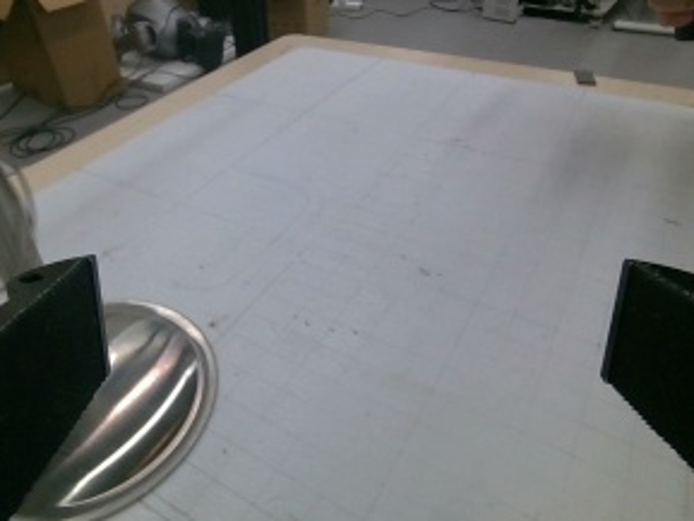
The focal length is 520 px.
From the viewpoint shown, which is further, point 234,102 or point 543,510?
point 234,102

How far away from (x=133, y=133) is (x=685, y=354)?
551mm

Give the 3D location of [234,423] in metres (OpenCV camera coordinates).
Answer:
(-0.060, 0.086, 0.272)

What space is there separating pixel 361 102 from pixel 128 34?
2236mm

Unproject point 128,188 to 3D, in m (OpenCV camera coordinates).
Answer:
(-0.196, -0.064, 0.448)

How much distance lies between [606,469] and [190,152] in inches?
16.55

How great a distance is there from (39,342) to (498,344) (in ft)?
0.926

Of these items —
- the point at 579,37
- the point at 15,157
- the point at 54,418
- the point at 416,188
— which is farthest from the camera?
the point at 579,37

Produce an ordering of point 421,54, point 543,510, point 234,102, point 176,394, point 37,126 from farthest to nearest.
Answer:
point 37,126
point 421,54
point 234,102
point 176,394
point 543,510

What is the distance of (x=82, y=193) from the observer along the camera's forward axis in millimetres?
441

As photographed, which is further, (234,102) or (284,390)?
(234,102)

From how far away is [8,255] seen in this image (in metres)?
0.208

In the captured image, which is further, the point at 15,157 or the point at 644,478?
the point at 15,157

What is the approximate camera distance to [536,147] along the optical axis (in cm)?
50.5

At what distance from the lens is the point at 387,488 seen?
0.248 metres

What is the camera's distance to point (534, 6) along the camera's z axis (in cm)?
307.6

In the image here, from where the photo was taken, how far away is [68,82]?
80.18 inches

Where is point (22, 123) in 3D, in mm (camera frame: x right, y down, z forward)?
(-1339, -565, 2021)

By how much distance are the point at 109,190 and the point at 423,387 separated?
324mm

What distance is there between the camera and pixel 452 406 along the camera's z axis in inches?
11.13

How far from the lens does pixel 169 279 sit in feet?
1.169

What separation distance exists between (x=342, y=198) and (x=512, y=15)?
303.7 cm

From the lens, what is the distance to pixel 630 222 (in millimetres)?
413
